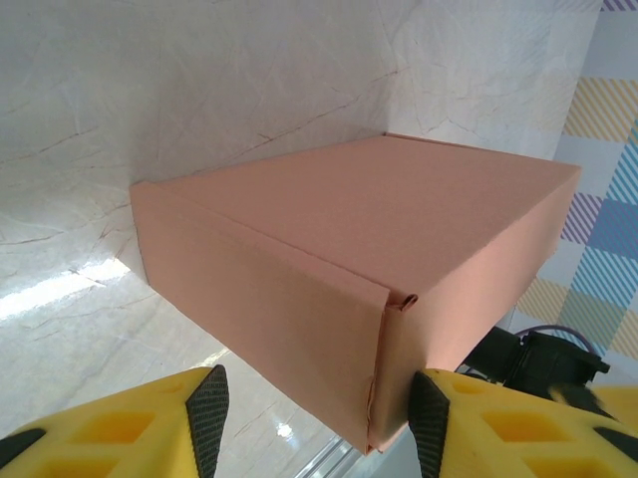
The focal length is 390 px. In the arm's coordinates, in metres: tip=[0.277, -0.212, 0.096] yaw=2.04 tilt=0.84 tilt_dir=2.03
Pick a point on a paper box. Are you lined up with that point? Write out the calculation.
Paper box: at (351, 266)
Spot straight below the gripper: (316, 388)
Gap right in the image ≈ 0.009 m
Gap up in the image ≈ 0.030 m
Image right, in the arm's axes = (cos(yaw), sin(yaw)) = (cos(2.04), sin(2.04)) = (-0.452, 0.892)
Image up, in the arm's axes = (-sin(yaw), cos(yaw)) = (-0.892, -0.452)
Move = gap right * image right + gap up * image up = 0.009 * (-0.452, 0.892) + 0.030 * (-0.892, -0.452) = (-0.031, -0.006) m
Target = tip + move = (0.277, -0.212) + (-0.031, -0.006) = (0.246, -0.218) m
Distance to move = sqrt((-0.031)^2 + (-0.006)^2) = 0.032 m
Lined up (within 0.02 m)? 0.032 >= 0.02, so no
